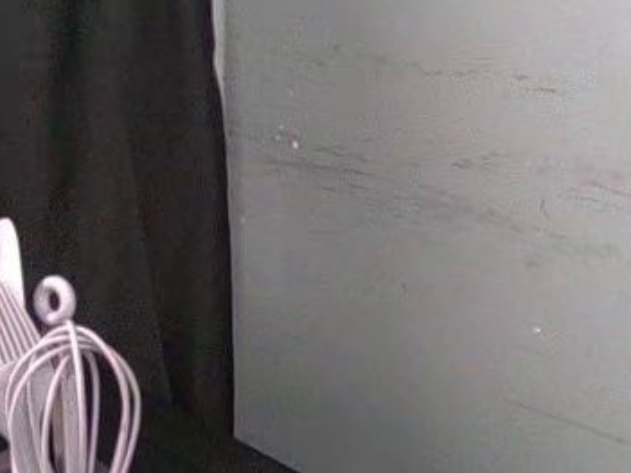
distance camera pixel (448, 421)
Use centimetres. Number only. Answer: 81
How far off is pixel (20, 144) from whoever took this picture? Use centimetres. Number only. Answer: 81
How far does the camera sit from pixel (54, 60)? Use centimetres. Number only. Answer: 80
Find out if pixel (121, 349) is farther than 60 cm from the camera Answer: Yes
